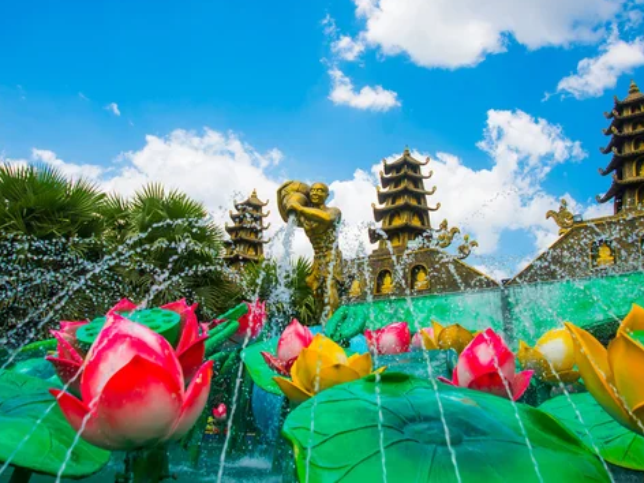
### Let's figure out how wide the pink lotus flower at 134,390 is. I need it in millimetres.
605 mm

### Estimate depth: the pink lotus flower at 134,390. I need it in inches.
86.8 in

